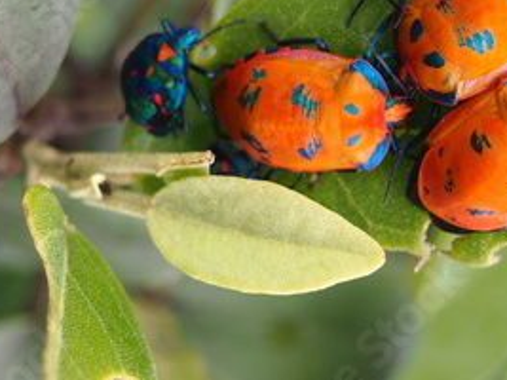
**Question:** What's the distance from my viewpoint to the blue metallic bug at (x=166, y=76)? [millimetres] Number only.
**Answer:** 132

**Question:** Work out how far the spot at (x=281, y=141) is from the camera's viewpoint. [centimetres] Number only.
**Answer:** 12.6

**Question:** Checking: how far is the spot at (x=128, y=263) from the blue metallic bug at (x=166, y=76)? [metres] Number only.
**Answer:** 0.035

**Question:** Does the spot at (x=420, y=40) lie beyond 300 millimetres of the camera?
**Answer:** Nope.

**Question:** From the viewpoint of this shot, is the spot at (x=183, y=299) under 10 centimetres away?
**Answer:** Nope.

